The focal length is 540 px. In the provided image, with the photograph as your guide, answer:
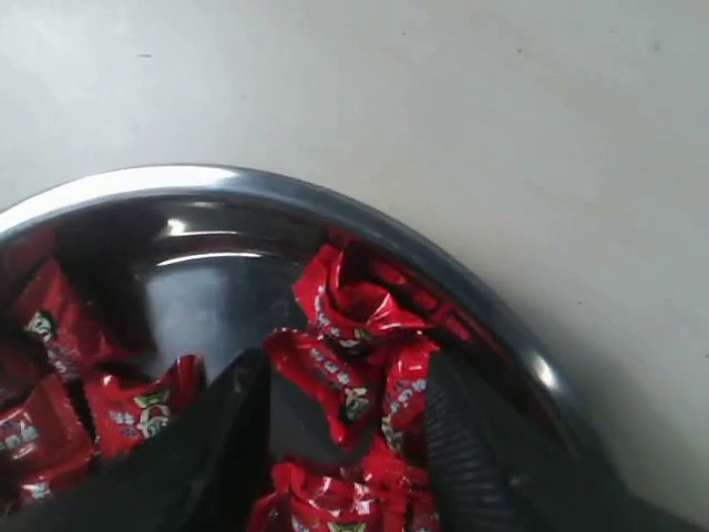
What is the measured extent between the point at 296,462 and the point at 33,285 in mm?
94

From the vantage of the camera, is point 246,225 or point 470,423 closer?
point 470,423

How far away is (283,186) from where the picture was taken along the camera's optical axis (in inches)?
5.50

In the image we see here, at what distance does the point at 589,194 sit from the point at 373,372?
8.3 cm

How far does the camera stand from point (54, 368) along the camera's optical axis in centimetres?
17.1

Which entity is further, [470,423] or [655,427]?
[655,427]

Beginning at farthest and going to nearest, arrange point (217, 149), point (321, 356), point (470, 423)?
point (217, 149) > point (321, 356) > point (470, 423)

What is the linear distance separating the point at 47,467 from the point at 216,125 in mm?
120

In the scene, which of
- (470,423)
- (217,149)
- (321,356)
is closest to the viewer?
(470,423)

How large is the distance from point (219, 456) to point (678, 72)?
16.3 centimetres

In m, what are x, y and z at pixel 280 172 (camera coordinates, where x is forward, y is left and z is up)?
(0.181, 0.024, 0.023)

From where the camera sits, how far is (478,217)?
169 mm

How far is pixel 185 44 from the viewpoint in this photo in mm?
191

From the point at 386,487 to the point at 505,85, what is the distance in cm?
12.4

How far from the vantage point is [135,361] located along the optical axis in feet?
0.576

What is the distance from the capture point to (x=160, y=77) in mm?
191

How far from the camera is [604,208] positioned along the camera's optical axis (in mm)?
163

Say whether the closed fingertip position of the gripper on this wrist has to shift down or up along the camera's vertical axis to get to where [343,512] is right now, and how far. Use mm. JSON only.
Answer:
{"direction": "down", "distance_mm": 44}

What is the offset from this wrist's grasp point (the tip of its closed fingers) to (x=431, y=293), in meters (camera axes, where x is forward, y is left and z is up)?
(0.019, -0.021, 0.019)

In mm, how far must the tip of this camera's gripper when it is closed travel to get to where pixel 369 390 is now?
37

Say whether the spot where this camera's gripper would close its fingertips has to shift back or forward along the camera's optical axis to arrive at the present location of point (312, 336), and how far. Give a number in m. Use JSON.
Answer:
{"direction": "forward", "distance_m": 0.039}

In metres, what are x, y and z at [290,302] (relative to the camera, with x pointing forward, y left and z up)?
(0.174, 0.020, -0.020)

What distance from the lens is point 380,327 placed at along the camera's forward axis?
0.501 feet

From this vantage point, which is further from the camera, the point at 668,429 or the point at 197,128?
the point at 197,128

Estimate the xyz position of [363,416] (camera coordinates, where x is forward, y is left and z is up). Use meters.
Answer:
(0.157, -0.003, -0.050)

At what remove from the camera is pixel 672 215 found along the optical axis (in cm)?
16.0

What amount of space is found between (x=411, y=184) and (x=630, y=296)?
0.237 ft
